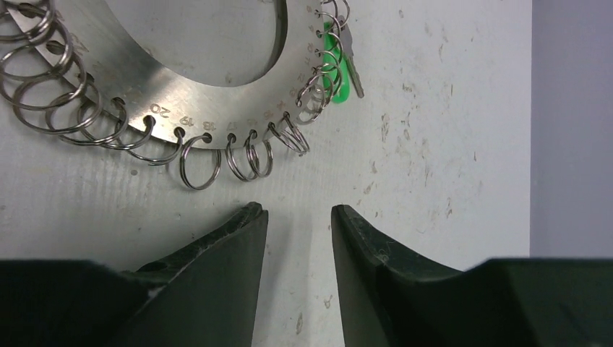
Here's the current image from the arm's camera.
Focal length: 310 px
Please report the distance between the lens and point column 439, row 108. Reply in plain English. Point column 439, row 108 lies at roughly 0.301 metres from the camera.
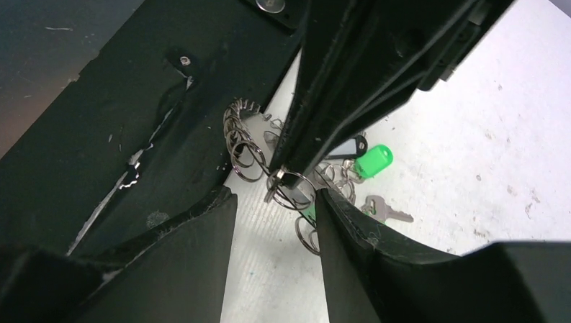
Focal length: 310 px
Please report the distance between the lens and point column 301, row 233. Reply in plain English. Point column 301, row 233 lies at roughly 0.262 metres from the camera.
